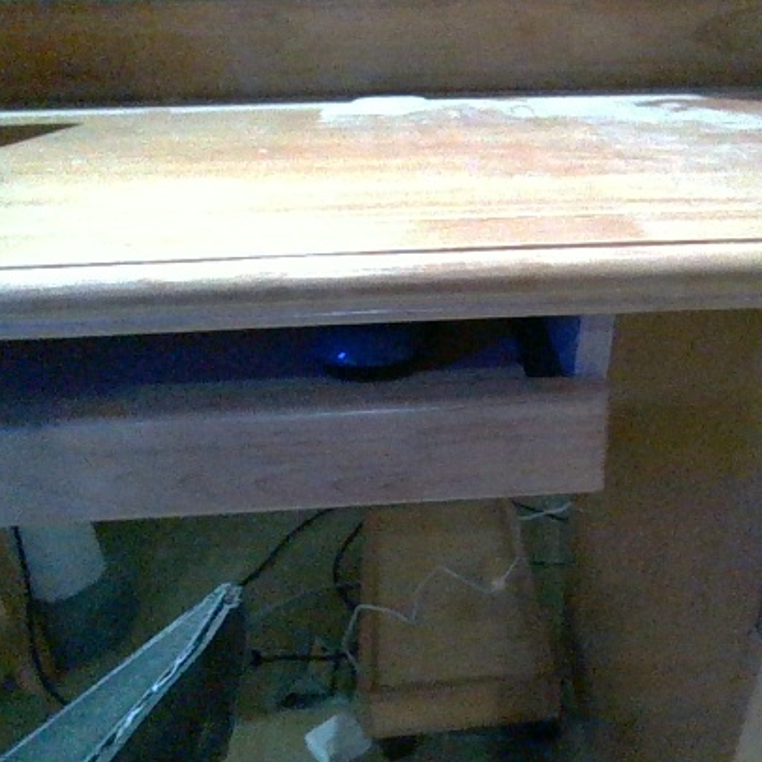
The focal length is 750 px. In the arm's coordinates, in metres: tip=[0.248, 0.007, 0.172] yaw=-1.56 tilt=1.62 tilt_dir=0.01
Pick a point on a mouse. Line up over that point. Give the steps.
Mouse: pixel (368, 350)
Going straight down, the gripper lands at: (542, 678)
Offset right in the image ≈ -0.055 m
Offset up in the image ≈ 0.197 m
Image right, in the arm's axes = (cos(yaw), sin(yaw)) = (cos(-1.56), sin(-1.56)) = (0.011, -1.000)
Image up, in the arm's axes = (-sin(yaw), cos(yaw)) = (1.000, 0.011)
Move = offset right × image right + offset up × image up = -0.055 × (0.011, -1.000) + 0.197 × (1.000, 0.011) = (0.196, 0.057) m
New position = tip + move = (0.248, 0.007) + (0.196, 0.057) = (0.444, 0.064) m
Length of the move = √(0.196² + 0.057²) = 0.204 m
Lined up to begin with (within 0.02 m)? 0.204 ≥ 0.02, so no
